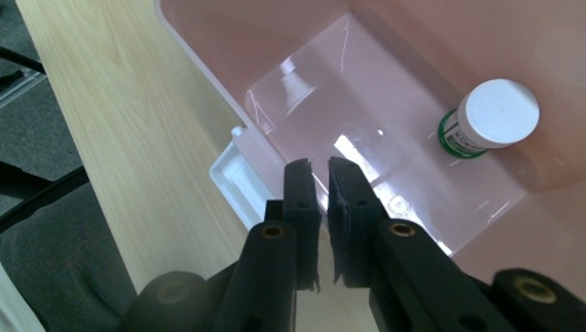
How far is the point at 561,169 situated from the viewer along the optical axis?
0.209 metres

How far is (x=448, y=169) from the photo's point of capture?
229 mm

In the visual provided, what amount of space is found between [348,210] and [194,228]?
19.8 centimetres

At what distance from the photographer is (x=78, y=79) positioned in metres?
0.292

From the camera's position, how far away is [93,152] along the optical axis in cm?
27.3

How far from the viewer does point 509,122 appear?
177mm

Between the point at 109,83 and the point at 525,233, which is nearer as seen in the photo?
the point at 525,233

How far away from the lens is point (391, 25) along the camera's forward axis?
0.839 feet

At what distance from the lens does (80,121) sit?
0.926 ft

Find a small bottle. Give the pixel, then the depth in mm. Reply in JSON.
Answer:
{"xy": [487, 121], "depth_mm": 179}

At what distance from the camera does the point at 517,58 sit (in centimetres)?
18.1

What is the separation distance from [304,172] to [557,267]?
0.224 metres

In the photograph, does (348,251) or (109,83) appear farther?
(109,83)

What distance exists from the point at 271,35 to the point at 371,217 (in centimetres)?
19.0

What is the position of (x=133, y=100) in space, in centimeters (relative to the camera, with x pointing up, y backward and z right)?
(6.1, -27.9, -14.9)

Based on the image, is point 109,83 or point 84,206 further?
point 84,206

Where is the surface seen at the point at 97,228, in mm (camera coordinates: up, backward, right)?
(-69, -324, -212)

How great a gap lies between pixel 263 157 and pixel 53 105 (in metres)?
1.294
